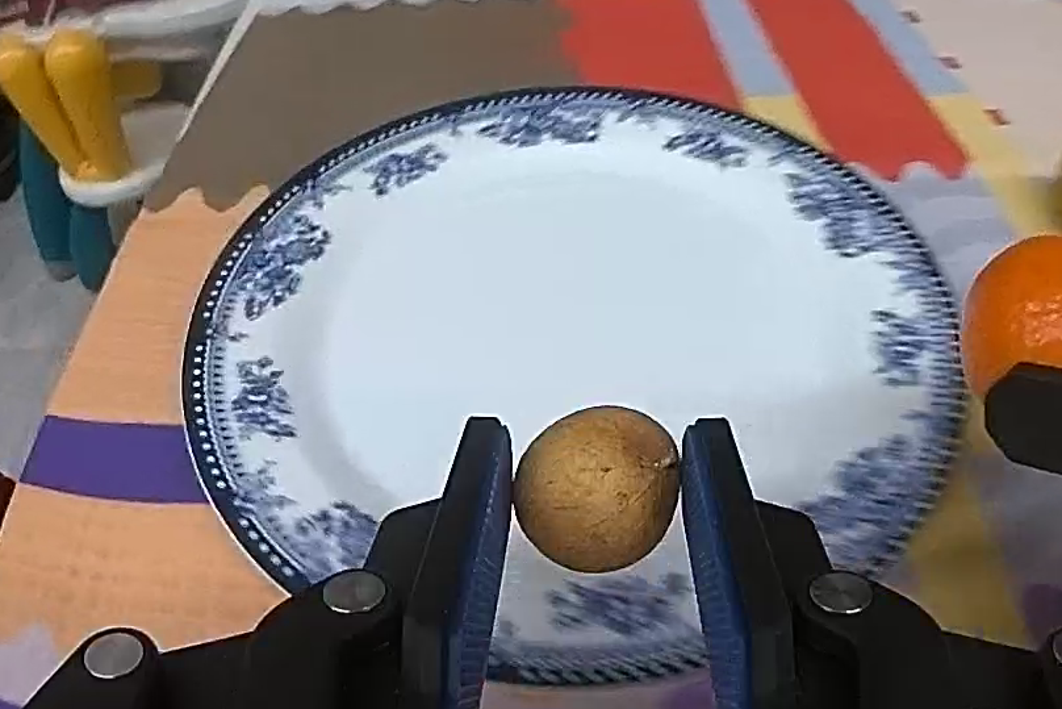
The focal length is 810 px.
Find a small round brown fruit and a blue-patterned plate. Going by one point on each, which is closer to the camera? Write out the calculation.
Small round brown fruit: pixel (593, 496), depth ~ 11.4 cm
Blue-patterned plate: pixel (527, 259), depth ~ 24.7 cm
Depths: 11.4 < 24.7
Closer to the camera: small round brown fruit
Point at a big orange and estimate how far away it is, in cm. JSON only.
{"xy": [1061, 300], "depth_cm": 13.0}
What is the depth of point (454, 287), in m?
0.238
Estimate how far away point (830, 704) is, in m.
0.069
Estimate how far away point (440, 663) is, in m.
0.073
